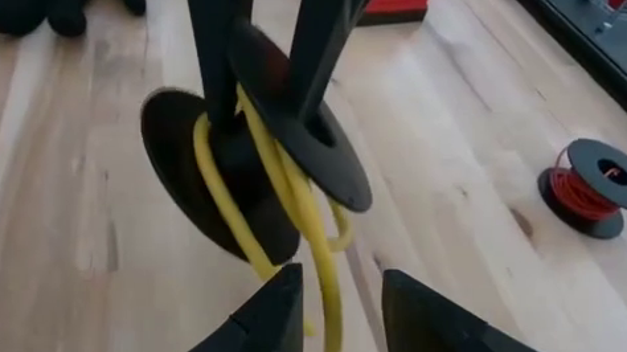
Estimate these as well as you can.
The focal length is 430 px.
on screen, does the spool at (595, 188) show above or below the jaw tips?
The spool at (595, 188) appears above the jaw tips in the photo.
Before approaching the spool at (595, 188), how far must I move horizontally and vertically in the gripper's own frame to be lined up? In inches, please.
The alignment correction needed for the spool at (595, 188) in gripper coordinates is 7.0 inches to the right and 1.1 inches down.
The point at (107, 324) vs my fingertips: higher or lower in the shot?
The point at (107, 324) is lower in the shot.
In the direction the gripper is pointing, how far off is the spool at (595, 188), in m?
Along the tool axis, the spool at (595, 188) sits beyond the tool tip by 0.170 metres.
